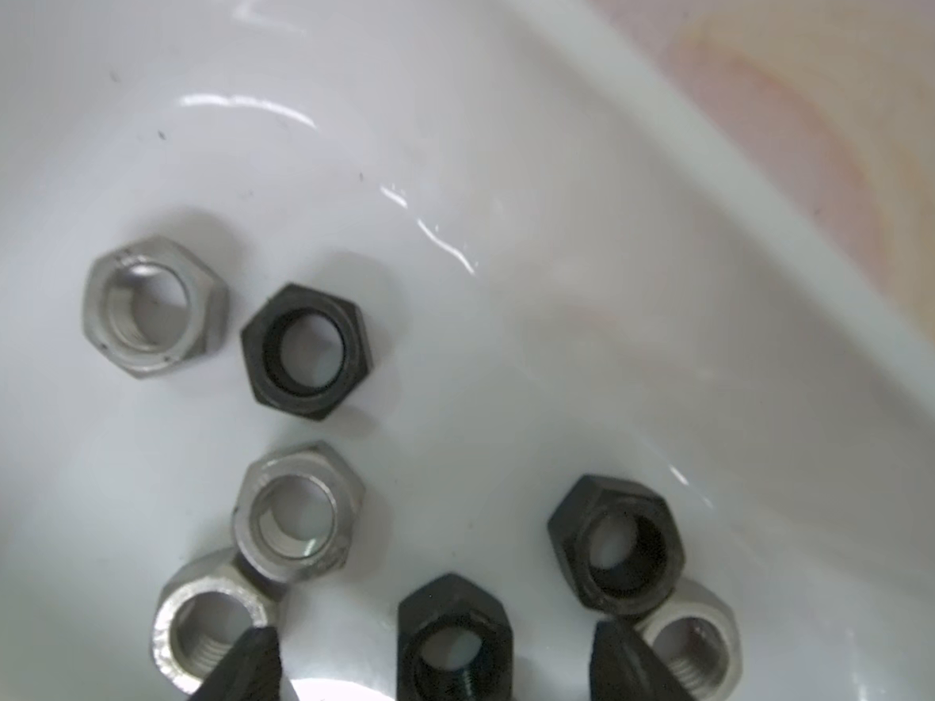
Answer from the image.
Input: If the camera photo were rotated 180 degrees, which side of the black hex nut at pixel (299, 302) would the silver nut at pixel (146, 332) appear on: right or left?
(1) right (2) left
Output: 1
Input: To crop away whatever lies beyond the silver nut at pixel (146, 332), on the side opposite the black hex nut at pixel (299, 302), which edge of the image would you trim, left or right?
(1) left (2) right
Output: 1
